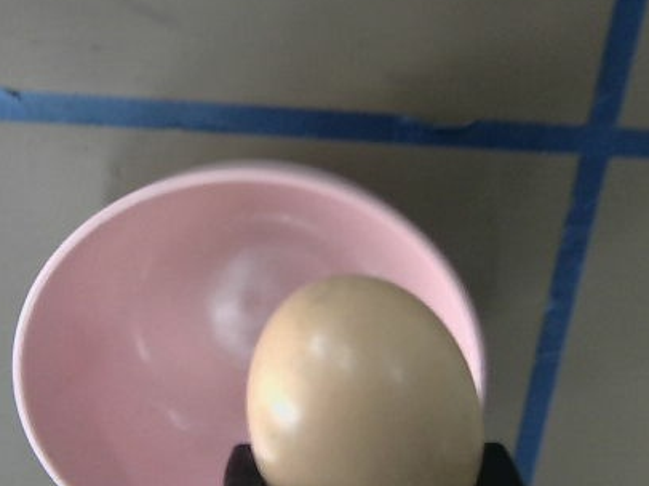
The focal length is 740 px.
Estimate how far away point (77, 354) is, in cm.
22.5
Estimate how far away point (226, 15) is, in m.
0.223
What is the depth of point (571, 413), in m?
0.279
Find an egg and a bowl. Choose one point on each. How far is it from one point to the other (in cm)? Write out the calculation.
Egg: pixel (363, 410), depth ≈ 13.5 cm
Bowl: pixel (147, 310), depth ≈ 24.5 cm
Offset in the image plane ≈ 6.4 cm
Depth offset = 24.5 - 13.5 = 11.0 cm
Total distance = √(offset in the image plane² + depth offset²) = √(6.4² + 11.0²) = 12.7 cm
